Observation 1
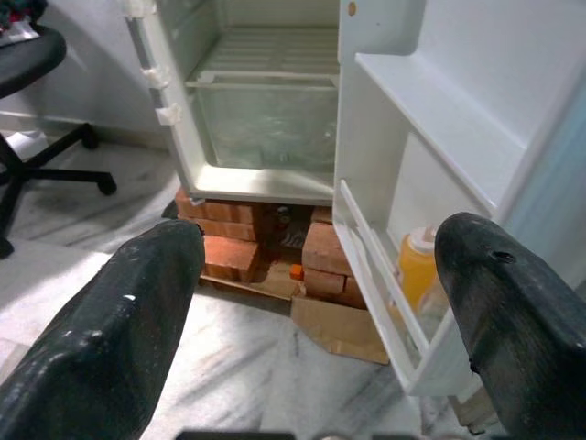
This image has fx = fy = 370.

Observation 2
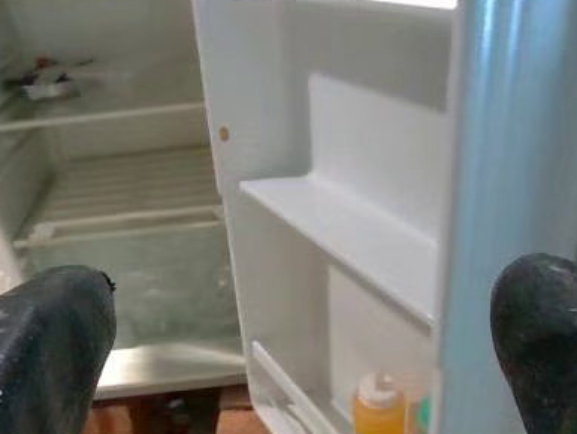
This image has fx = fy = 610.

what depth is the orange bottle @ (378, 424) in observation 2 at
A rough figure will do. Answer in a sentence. It's roughly 0.56 meters from the lens.
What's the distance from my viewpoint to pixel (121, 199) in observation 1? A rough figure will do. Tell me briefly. Looks like 1.14 meters.
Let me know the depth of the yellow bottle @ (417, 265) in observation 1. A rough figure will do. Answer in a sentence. The yellow bottle @ (417, 265) in observation 1 sits about 0.46 meters away.
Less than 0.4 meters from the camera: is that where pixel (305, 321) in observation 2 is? No.
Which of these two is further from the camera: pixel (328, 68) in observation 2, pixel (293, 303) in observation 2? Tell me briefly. Pixel (293, 303) in observation 2, by depth.
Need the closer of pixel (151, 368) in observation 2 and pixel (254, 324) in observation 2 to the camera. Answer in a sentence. It looks like pixel (254, 324) in observation 2 is nearer.
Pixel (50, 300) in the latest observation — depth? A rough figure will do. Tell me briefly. Maybe 0.08 meters.
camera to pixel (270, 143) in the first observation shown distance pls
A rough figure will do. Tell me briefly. Around 0.84 meters.
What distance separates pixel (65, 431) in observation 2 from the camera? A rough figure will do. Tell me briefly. Around 0.08 meters.
